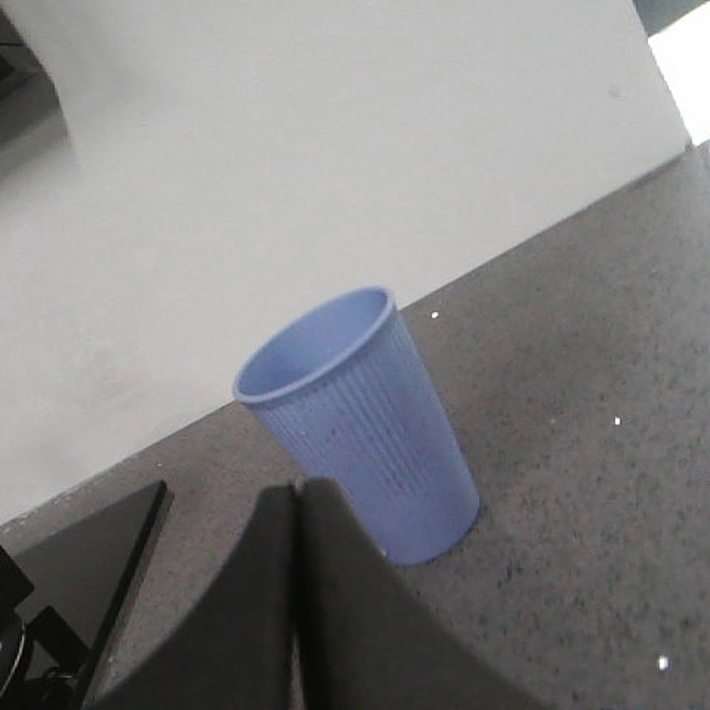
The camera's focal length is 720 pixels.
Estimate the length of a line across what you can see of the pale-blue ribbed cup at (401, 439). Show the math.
Actual size ≈ 12.2 cm
Opposite edges: (293, 323), (475, 517)
Size in pixels = √((475 - 293)² + (517 - 323)²) = 266 px
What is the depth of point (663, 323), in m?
0.373
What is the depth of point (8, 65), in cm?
48.4
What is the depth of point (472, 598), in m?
0.284
